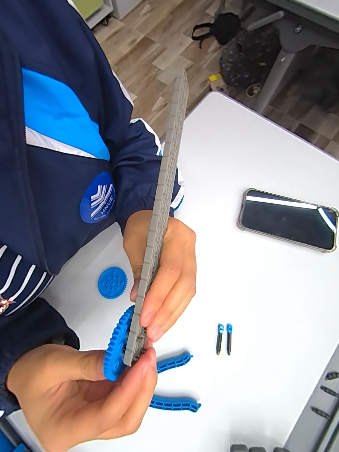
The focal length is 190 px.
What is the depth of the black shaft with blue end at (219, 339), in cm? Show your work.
Opposite edges: (221, 323), (218, 355)
Actual size ≈ 5.0 cm
Apparent size = sqrt((221 - 218)^2 + (355 - 323)^2) = 32 px
Depth = focal length * actual size / apparent size = 190 * 5.0 / 32 = 29.7 cm
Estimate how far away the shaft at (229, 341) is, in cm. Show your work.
Opposite edges: (229, 323), (229, 355)
Actual size ≈ 5.0 cm
Apparent size = 355 - 323 = 32 px
Depth = focal length * actual size / apparent size = 190 * 5.0 / 32 = 29.7 cm
